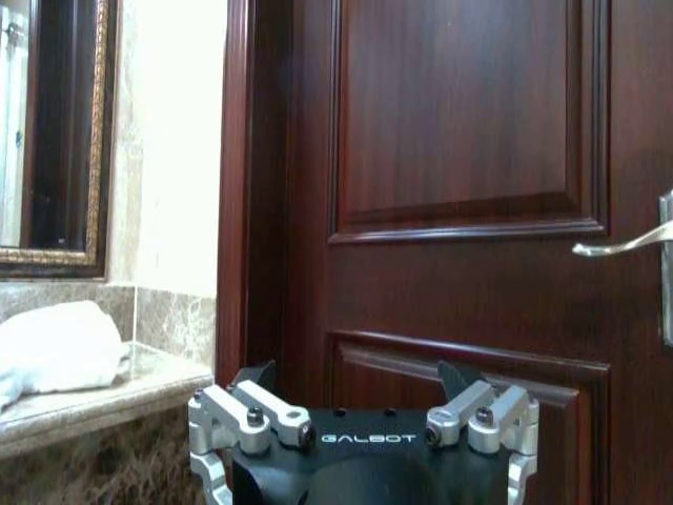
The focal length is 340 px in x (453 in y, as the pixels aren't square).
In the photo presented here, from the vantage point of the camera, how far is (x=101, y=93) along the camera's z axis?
0.86m

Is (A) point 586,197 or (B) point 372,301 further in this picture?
(B) point 372,301

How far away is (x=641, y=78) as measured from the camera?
1.386ft

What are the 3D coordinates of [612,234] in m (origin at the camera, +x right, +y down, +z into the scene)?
(0.341, -0.015, 0.429)

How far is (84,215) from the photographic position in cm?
83.7

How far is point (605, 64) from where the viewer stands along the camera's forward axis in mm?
444

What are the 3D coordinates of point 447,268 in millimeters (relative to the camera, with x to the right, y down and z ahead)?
(171, 21, 548)

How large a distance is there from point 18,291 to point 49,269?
0.202 ft

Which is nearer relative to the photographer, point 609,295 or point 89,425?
point 609,295

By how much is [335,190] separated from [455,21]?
300mm

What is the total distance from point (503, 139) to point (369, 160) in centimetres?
23.0

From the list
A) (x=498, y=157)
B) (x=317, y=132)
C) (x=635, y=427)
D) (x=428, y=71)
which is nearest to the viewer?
(x=635, y=427)

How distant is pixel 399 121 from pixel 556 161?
25.3cm

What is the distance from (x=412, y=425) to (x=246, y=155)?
24.60 inches

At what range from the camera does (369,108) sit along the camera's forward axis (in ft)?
2.14

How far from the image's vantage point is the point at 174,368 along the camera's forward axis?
2.296 feet

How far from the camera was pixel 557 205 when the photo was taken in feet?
1.53

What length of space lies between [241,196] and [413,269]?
34.9cm

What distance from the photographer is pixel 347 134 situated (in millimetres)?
677

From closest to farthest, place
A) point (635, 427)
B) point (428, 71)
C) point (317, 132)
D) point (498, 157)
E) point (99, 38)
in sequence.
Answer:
1. point (635, 427)
2. point (498, 157)
3. point (428, 71)
4. point (317, 132)
5. point (99, 38)

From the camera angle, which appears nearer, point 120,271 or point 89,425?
point 89,425

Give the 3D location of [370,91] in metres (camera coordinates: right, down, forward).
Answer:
(0.057, -0.227, 0.652)

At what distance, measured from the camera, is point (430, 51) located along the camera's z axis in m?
0.59
